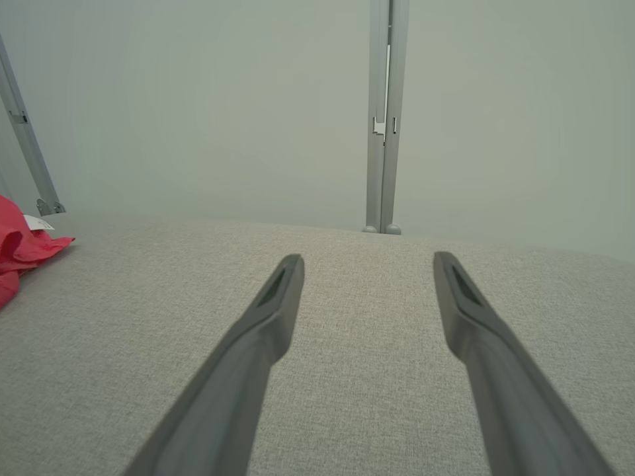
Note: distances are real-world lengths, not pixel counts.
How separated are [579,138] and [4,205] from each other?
0.967m

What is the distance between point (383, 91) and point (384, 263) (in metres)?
0.437

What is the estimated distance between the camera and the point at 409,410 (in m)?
0.220

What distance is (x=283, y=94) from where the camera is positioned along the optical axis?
2.348ft

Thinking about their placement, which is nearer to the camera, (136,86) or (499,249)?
(499,249)

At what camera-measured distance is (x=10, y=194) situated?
93.8cm

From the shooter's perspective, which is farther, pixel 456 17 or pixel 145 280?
pixel 456 17

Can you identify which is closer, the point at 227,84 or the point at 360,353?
the point at 360,353

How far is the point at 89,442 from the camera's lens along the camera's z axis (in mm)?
223

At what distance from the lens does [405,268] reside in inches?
14.89

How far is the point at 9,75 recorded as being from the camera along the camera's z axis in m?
0.868

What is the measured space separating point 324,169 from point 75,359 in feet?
1.933

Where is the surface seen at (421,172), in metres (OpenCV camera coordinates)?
(0.239, -0.149, 0.718)

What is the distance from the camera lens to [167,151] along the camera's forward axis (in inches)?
33.51

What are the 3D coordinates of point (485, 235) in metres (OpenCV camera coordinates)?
(0.406, -0.007, 0.739)

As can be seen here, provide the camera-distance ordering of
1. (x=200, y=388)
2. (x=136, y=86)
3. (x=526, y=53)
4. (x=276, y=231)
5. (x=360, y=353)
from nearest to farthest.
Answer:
(x=200, y=388)
(x=360, y=353)
(x=276, y=231)
(x=526, y=53)
(x=136, y=86)

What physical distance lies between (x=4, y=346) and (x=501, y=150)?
0.805 metres

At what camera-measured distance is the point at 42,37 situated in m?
0.802

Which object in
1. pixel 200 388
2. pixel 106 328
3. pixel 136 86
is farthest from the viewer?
pixel 136 86

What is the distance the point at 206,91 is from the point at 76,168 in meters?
0.474

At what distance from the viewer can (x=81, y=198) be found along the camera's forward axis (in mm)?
993

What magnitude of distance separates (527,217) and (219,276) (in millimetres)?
682

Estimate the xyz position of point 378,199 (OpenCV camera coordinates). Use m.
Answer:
(0.148, -0.091, 0.765)
